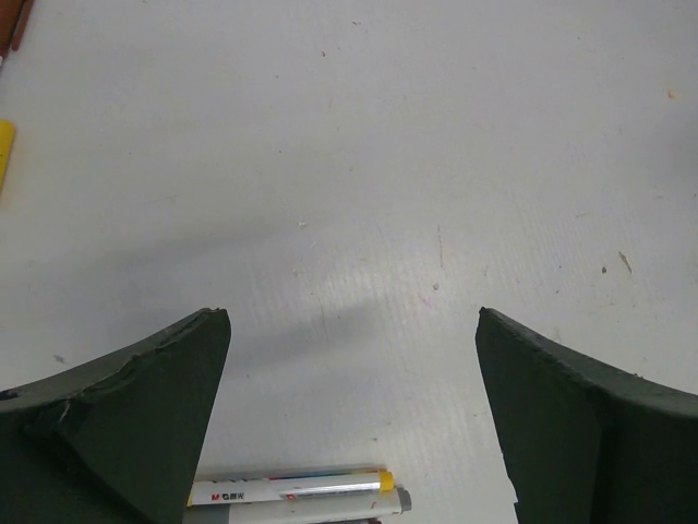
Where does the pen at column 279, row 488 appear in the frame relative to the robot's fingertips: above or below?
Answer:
below
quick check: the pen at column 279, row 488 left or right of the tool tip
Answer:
left
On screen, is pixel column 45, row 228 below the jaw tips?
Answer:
no
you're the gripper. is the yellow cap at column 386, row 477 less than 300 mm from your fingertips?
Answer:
yes
